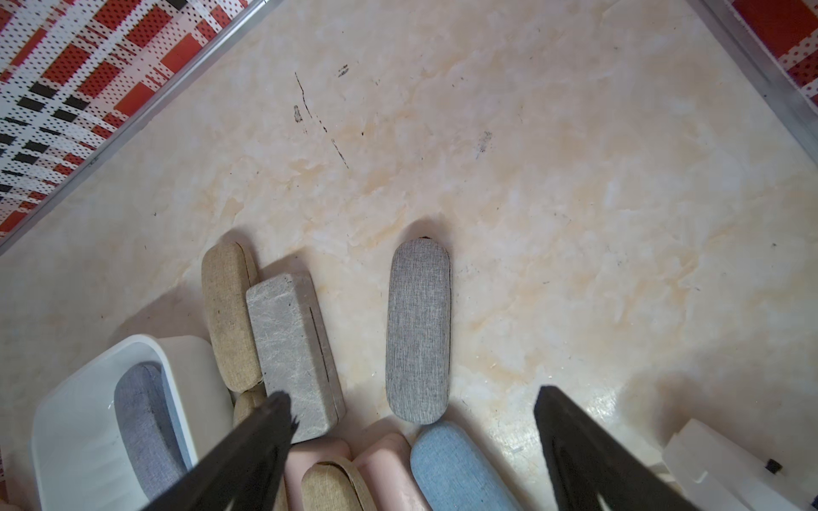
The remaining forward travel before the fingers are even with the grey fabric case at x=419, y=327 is 14.9 centimetres.
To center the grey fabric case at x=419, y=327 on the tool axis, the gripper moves 0.6 centimetres right and 9.1 centimetres down.
